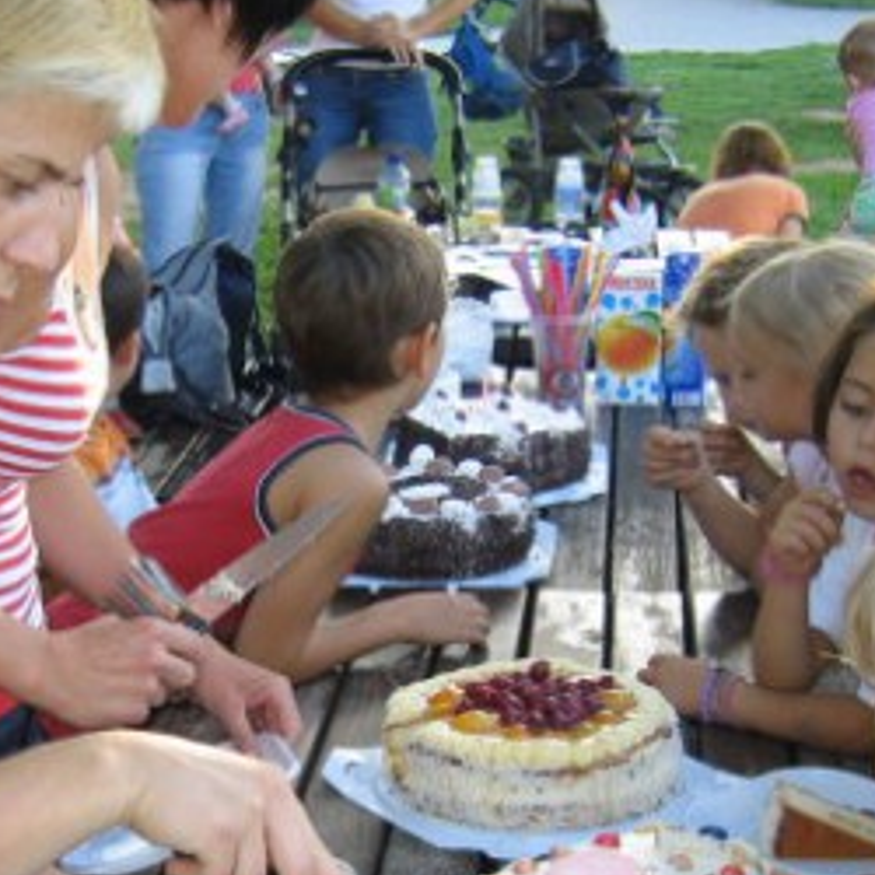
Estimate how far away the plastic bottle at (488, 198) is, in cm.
734.0
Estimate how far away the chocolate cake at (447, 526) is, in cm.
360.2
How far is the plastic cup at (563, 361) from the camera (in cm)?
472.3
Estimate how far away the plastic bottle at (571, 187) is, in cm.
713.3
